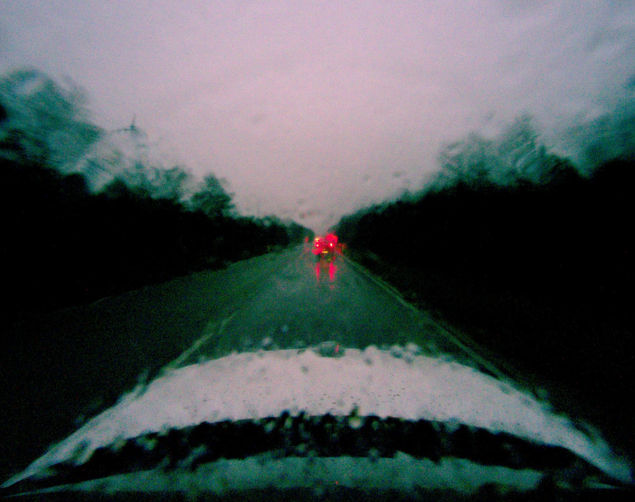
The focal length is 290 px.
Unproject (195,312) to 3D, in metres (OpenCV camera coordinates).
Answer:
(-2.61, 1.29, 6.33)

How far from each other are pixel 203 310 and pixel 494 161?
1925cm

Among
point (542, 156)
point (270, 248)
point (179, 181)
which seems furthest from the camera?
point (270, 248)

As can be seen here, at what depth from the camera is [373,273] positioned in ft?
43.4

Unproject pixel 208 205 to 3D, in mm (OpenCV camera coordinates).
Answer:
(-11466, -4718, 30569)

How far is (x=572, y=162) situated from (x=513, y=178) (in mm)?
6806

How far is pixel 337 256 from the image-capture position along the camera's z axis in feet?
78.5

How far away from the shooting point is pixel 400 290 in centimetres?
887

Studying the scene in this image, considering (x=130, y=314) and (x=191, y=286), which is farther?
(x=191, y=286)

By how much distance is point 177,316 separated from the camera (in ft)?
19.7

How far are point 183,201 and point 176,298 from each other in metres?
16.1

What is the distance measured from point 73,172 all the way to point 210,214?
18779mm

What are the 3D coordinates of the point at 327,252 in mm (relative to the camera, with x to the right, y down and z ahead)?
(828, 84, 24110)

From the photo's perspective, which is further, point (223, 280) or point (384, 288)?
point (223, 280)

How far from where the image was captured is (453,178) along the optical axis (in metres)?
19.0

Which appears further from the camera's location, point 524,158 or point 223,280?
point 524,158

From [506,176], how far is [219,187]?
32484 mm

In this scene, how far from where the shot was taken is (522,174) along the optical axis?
19.3m

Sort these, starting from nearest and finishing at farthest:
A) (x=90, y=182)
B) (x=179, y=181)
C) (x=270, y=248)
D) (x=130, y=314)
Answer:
1. (x=130, y=314)
2. (x=90, y=182)
3. (x=179, y=181)
4. (x=270, y=248)

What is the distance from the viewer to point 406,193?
96.7 feet

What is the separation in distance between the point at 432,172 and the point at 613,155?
10674mm

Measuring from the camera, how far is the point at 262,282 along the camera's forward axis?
10.7m

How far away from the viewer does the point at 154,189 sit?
23.1 m
